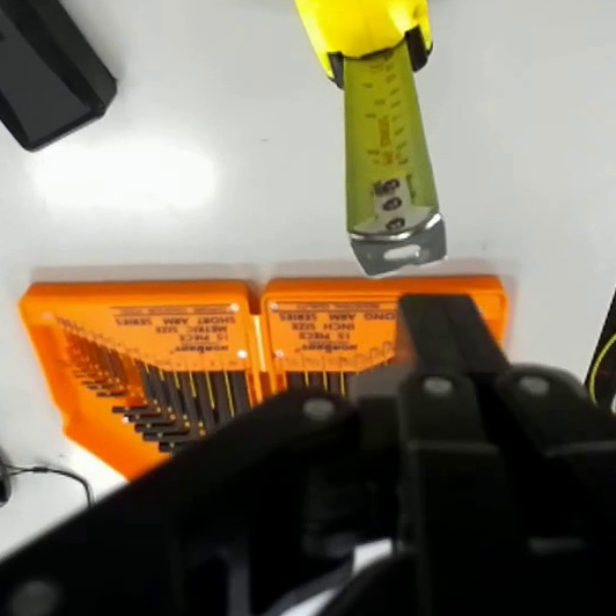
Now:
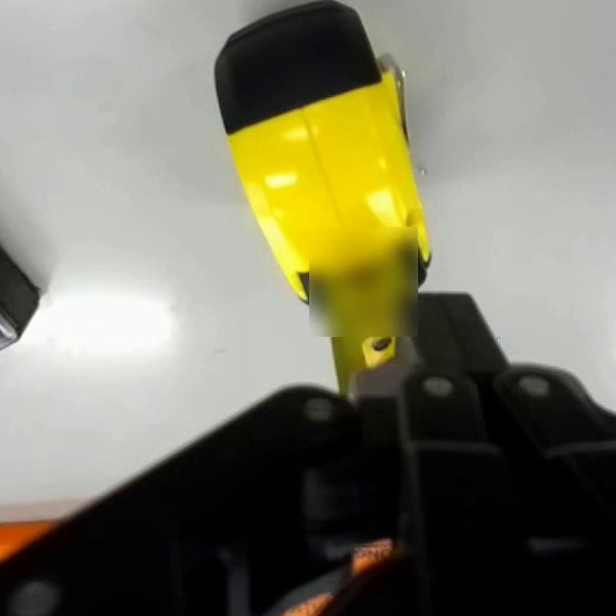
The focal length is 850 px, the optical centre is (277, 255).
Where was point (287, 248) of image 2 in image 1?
[320, 34]
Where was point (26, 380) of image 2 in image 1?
[103, 160]
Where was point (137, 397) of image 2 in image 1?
[192, 179]
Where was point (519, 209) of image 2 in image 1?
[515, 25]
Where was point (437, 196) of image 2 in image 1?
[443, 5]
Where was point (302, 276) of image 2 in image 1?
[331, 55]
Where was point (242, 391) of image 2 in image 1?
[278, 177]
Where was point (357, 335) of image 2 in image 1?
[369, 97]
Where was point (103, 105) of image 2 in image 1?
out of view
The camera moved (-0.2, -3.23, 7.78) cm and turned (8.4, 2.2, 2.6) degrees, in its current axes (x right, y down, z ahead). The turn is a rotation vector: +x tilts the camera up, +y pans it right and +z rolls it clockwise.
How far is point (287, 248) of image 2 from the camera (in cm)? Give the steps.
Match in image 1: (320, 34)
Lens distortion: small
Corrected for the turn = (320, 34) rotated by (-8.4, -2.2, -2.6) degrees = (280, 162)
Shift in y = 162 − 248 = -86 px
Pixels from centre = 162 − 255 = -93 px
Depth = (focal length × move down − pixels from centre × move ahead) ÷ shift = (850 × (-3.23) − (-93) × 7.78) ÷ (-86) = (-2745.5 − (-723.54)) ÷ (-86) = -2021.96 ÷ (-86) = 23.5 cm
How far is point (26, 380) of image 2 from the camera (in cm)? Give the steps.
Match in image 1: (103, 160)
Lens distortion: small
Corrected for the turn = (103, 160) rotated by (-8.4, -2.2, -2.6) degrees = (68, 293)
Shift in y = 293 − 380 = -87 px
Pixels from centre = 293 − 255 = 38 px
Depth = (focal length × move down − pixels from centre × move ahead) ÷ shift = (850 × (-3.23) − 38 × 7.78) ÷ (-87) = (-2745.5 − 295.64) ÷ (-87) = -3041.14 ÷ (-87) = 35.0 cm
